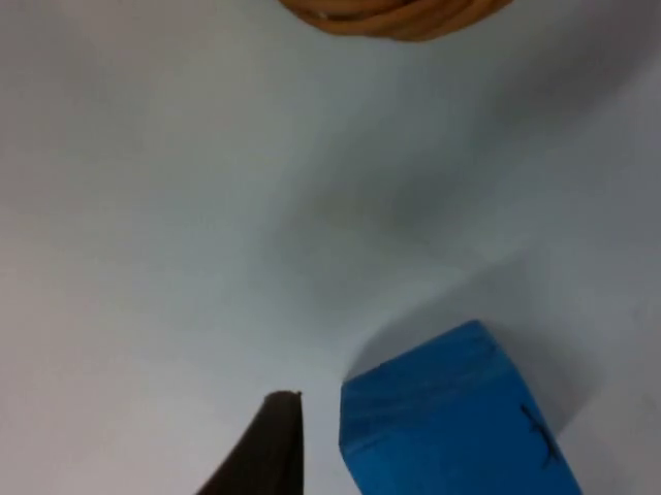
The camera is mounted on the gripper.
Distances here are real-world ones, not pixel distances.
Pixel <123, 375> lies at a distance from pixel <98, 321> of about 1.9 cm.
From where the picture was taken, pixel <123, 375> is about 19.8 cm away.
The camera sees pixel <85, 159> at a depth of 18.9 cm.
